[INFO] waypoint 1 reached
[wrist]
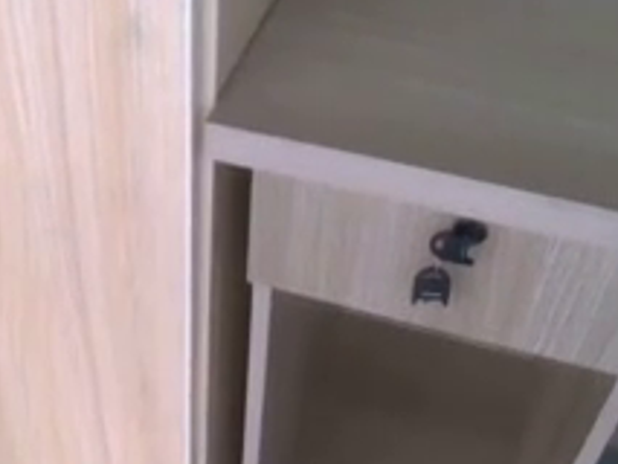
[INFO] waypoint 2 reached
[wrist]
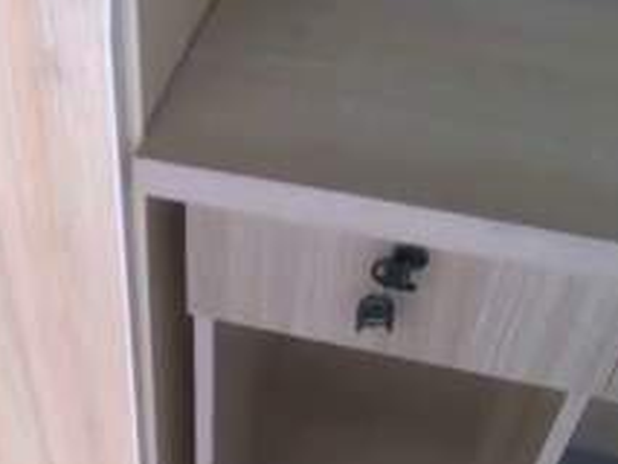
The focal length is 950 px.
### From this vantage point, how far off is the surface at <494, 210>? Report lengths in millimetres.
550 millimetres

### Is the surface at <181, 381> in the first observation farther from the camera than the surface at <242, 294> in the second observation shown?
yes

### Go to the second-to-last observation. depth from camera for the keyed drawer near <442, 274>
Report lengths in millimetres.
608 millimetres

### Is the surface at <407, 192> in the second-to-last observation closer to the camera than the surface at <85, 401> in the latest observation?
yes

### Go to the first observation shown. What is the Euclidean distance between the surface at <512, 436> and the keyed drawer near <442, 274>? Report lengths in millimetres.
541 millimetres

